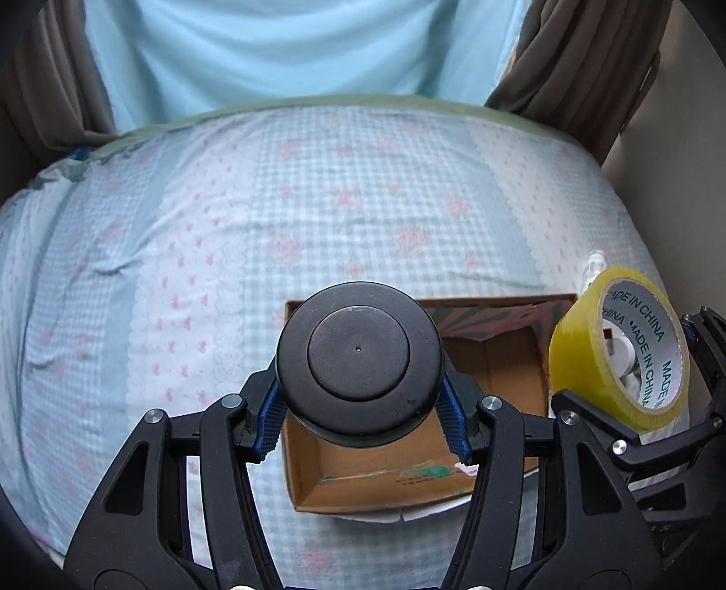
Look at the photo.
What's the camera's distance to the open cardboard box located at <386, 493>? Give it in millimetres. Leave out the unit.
174

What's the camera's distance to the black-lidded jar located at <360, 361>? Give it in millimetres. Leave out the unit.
83

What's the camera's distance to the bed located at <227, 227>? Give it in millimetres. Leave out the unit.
356

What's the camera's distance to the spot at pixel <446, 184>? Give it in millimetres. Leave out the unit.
424

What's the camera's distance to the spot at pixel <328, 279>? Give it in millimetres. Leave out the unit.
334

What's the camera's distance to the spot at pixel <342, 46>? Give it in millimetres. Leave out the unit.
573

